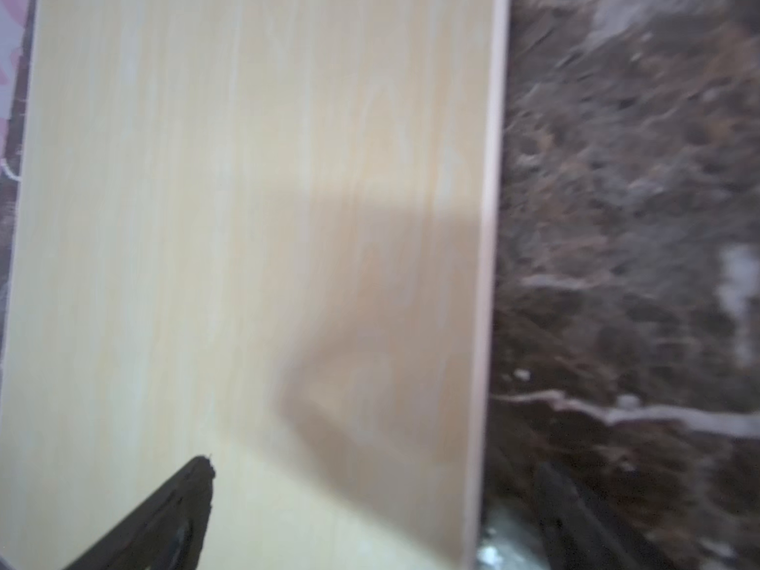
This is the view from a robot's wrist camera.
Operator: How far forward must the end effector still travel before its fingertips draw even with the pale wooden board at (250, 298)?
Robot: 5.6 centimetres
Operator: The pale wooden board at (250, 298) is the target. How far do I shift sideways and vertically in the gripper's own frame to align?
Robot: left: 5.0 centimetres, up: 2.4 centimetres
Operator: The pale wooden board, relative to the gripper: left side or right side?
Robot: left
